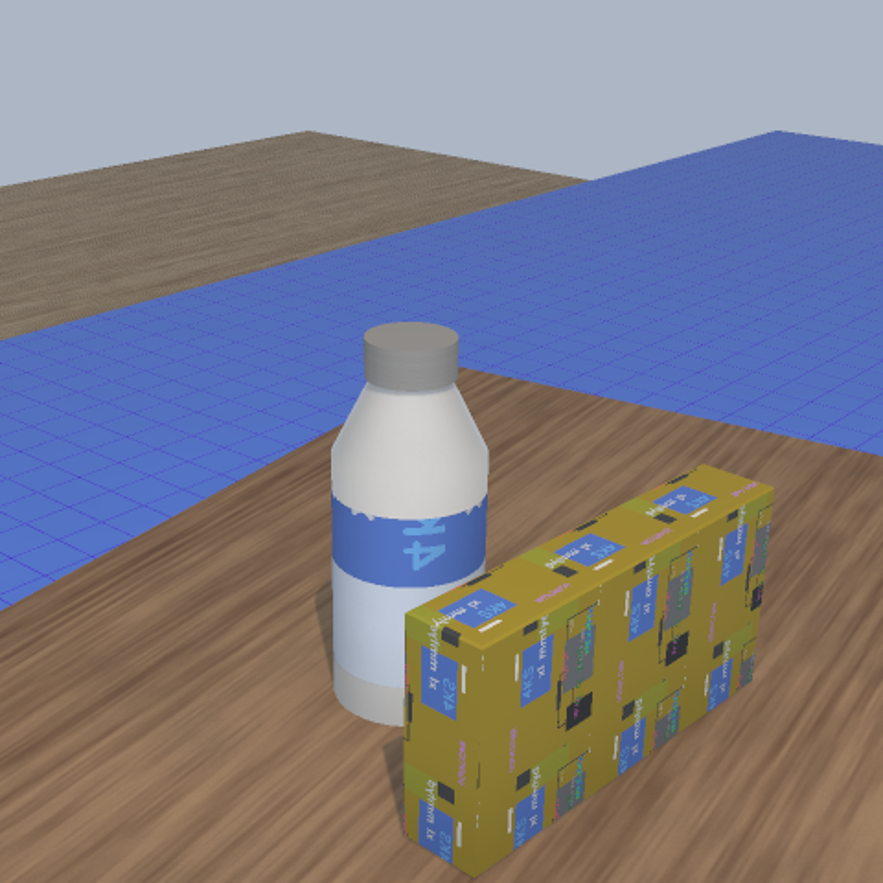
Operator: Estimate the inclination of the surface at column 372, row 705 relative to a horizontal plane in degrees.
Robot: 90°
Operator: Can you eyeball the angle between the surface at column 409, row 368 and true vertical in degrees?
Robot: 0°
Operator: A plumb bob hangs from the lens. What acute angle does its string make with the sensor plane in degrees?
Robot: 22°
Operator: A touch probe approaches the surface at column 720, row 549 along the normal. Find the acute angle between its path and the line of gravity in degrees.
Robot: 90°
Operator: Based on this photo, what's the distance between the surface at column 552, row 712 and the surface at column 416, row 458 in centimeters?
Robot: 8.8 cm
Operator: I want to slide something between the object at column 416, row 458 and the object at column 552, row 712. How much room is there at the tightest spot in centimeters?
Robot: 3.1 cm
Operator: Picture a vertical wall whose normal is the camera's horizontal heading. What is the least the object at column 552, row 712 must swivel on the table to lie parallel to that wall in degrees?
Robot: 47°
